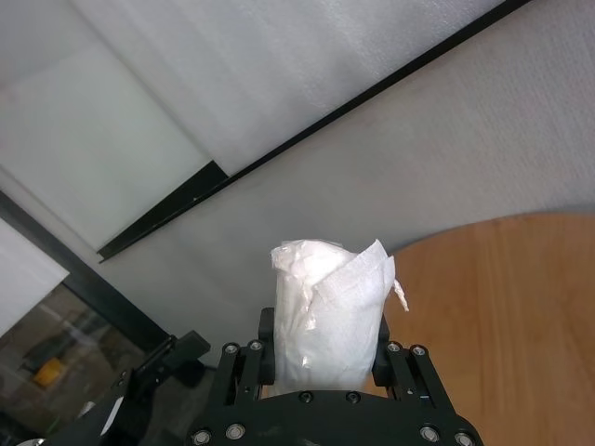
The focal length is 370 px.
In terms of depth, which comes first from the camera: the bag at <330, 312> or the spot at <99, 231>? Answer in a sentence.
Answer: The bag at <330, 312> is closest.
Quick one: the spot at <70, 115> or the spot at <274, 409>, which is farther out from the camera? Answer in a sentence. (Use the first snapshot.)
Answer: I'd go with the spot at <70, 115>.
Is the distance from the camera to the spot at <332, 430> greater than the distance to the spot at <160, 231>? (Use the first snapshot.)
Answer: No.
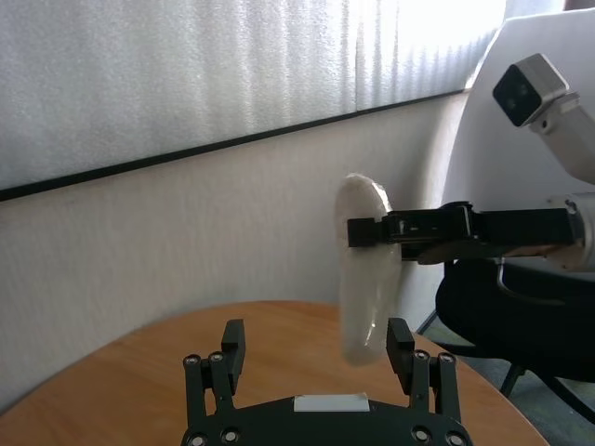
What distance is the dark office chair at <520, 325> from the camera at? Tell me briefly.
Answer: 91.6 centimeters from the camera.
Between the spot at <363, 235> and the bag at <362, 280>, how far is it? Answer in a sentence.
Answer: I'd say 3.1 centimeters.
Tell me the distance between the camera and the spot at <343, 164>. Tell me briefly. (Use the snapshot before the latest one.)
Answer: Approximately 57.8 centimeters.
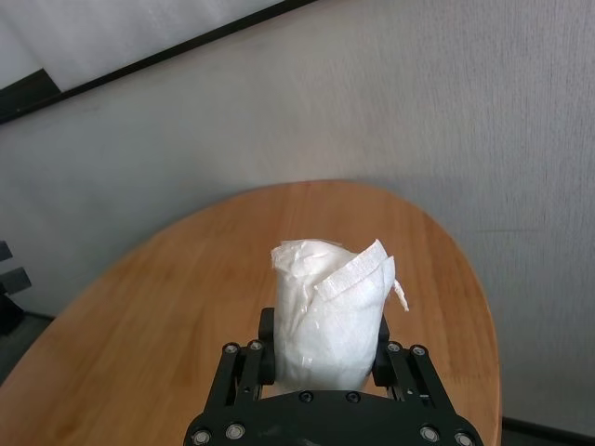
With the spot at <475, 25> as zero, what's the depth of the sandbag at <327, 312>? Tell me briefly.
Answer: -23.3 centimeters, approximately.
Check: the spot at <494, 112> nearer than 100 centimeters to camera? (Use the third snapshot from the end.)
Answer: Yes.
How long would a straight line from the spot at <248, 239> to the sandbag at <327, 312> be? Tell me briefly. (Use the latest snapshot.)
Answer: Roughly 40.5 centimeters.
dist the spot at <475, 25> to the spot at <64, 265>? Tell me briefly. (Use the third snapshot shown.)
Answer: Around 142.8 centimeters, point to point.
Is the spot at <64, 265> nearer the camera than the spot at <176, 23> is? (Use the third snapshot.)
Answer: No.
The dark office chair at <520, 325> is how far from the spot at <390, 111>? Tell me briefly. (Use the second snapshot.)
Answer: Just about 64.2 centimeters.
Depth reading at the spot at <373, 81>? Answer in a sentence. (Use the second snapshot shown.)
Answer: The depth is 82.6 centimeters.
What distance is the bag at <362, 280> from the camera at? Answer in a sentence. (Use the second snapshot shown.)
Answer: That's 24.0 centimeters.
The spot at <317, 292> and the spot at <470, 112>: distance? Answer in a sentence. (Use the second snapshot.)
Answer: That's roughly 78.2 centimeters.
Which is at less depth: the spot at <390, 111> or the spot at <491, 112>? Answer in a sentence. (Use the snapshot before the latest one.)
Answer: The spot at <390, 111> is nearer.
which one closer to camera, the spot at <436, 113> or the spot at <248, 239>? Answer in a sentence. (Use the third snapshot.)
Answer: It looks like the spot at <436, 113> is nearer.
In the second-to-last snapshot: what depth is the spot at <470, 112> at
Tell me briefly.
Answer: Maybe 116.9 centimeters.
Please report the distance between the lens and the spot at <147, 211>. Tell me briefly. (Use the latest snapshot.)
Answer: Estimated at 84.4 centimeters.
